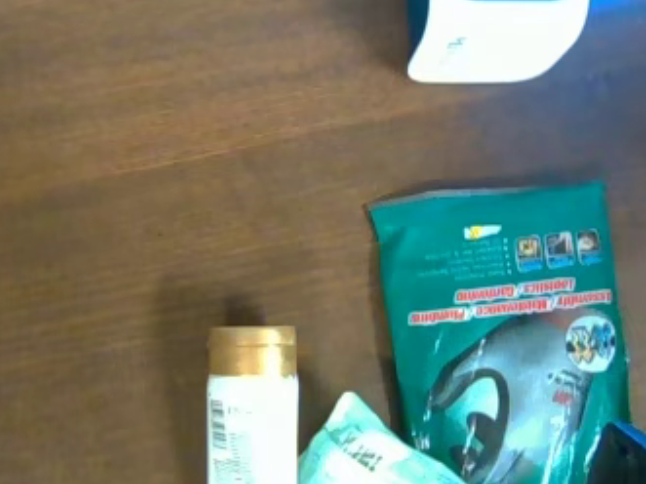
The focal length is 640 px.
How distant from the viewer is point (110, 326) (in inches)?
14.11

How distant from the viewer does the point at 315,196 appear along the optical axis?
1.287ft

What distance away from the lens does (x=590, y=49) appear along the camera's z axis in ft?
1.44

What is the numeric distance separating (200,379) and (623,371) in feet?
0.81

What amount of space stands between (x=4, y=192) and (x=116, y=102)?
8.6cm

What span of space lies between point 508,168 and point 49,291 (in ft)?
0.96

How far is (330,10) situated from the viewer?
41.0 cm

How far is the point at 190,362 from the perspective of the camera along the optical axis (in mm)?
365

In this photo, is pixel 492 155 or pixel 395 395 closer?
pixel 395 395

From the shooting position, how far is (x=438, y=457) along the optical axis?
0.37 meters

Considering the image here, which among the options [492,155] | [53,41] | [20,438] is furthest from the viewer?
[492,155]

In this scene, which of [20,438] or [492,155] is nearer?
[20,438]

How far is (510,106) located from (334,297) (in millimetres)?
168

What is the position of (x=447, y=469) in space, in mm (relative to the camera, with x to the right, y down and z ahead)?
(70, 130, 370)

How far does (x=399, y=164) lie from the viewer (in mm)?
405

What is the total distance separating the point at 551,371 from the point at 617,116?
176 mm

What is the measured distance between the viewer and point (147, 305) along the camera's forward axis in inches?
14.34

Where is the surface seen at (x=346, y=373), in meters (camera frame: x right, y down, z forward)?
(0.013, 0.078, 0.381)

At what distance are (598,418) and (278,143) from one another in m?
0.24

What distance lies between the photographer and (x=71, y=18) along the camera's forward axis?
1.240 feet

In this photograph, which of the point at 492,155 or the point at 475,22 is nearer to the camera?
the point at 475,22

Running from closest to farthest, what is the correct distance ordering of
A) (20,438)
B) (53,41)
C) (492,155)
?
(20,438), (53,41), (492,155)

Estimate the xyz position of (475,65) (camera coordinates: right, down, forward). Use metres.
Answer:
(0.089, -0.106, 0.396)
